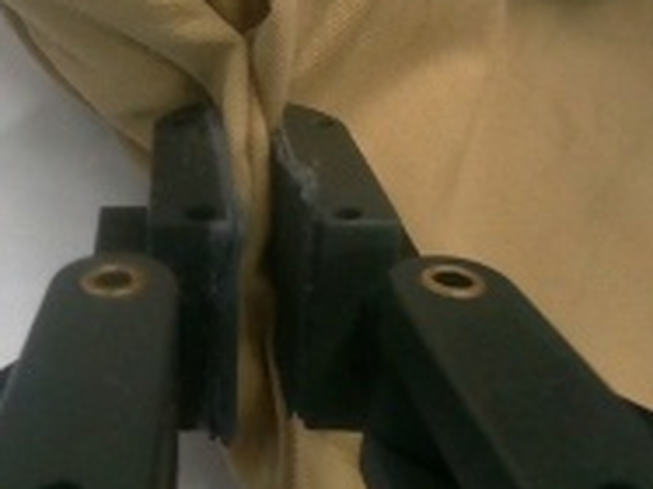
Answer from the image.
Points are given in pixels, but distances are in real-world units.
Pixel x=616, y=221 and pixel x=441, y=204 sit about 4.1 centimeters from each other.
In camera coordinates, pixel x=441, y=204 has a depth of 14.4 centimeters.
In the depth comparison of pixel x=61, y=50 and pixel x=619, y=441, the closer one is pixel x=619, y=441.
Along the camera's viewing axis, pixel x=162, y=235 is 7.8 centimeters out.
